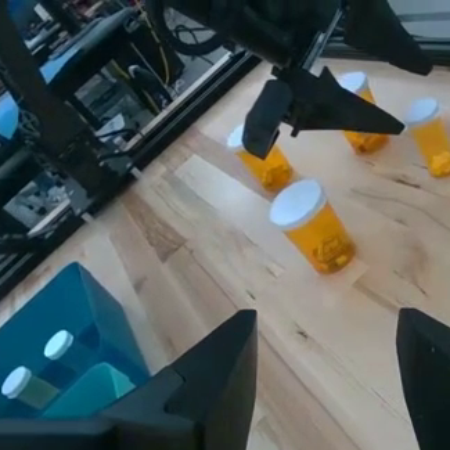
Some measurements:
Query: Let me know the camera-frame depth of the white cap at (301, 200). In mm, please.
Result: about 336 mm
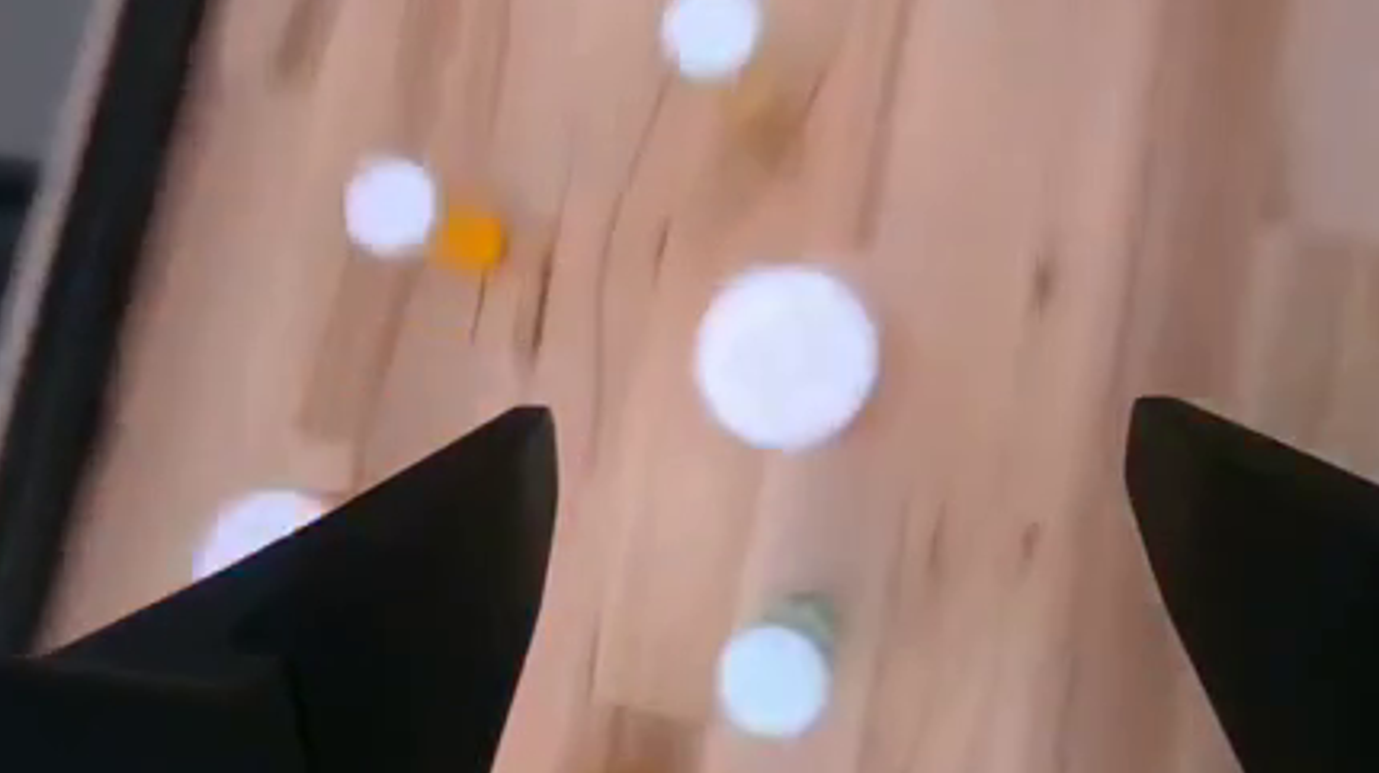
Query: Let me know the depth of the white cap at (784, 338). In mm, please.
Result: about 249 mm
